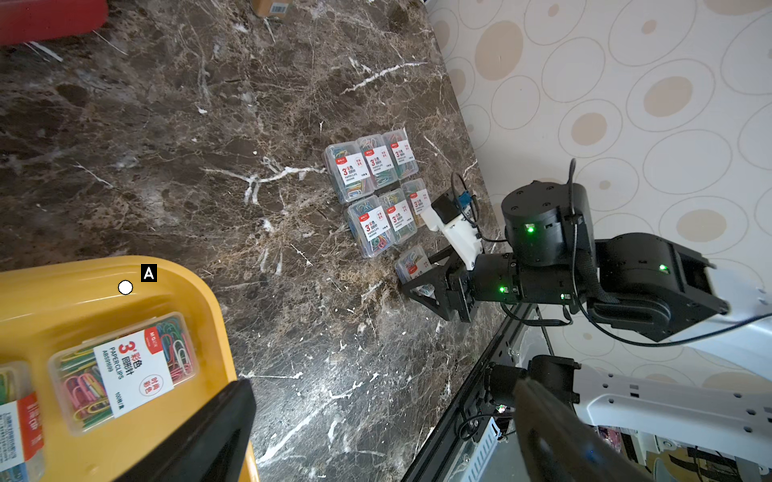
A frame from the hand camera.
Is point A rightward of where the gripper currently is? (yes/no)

No.

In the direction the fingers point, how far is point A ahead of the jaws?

Approximately 0.105 m.

